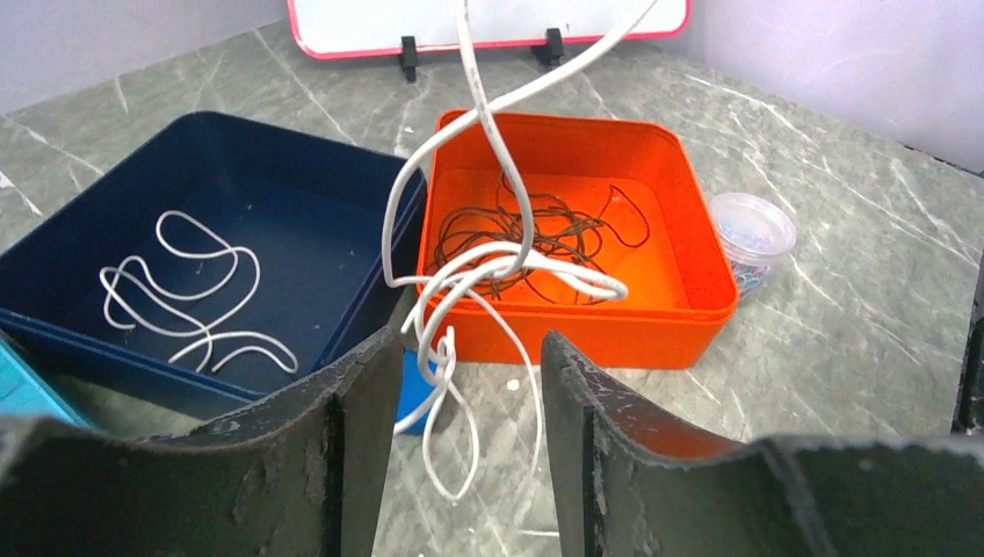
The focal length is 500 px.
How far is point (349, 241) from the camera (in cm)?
35.8
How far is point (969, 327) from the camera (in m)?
0.357
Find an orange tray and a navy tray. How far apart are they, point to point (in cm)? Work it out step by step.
Orange tray: pixel (583, 156), depth ≈ 41.0 cm
Navy tray: pixel (284, 188), depth ≈ 38.7 cm
Gap across the image ≈ 23.7 cm
Depth gap = 41.0 - 38.7 = 2.3 cm
Distance = √(gap across the image² + depth gap²) = √(23.7² + 2.3²) = 23.8 cm
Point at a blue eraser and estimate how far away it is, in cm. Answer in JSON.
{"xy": [418, 389], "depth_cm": 27.0}
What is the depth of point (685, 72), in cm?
56.9
